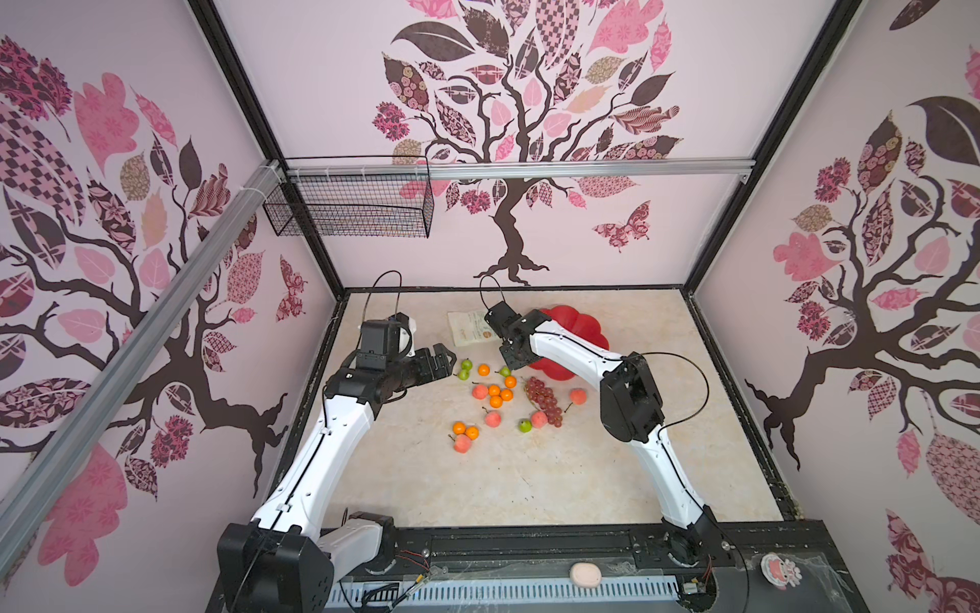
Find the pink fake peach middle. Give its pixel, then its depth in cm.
(492, 419), 90.6 cm
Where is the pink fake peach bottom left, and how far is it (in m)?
(462, 444), 0.867 m
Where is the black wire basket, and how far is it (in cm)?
(297, 211), 97.5 cm
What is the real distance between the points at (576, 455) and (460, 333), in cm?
46.3
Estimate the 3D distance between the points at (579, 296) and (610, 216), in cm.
26.9
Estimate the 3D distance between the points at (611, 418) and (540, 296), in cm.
66.0
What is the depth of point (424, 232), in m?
0.883
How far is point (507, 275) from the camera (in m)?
1.239
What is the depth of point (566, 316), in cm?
109.8
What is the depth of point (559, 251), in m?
1.186
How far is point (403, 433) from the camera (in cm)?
93.0
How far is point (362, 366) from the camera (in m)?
0.600
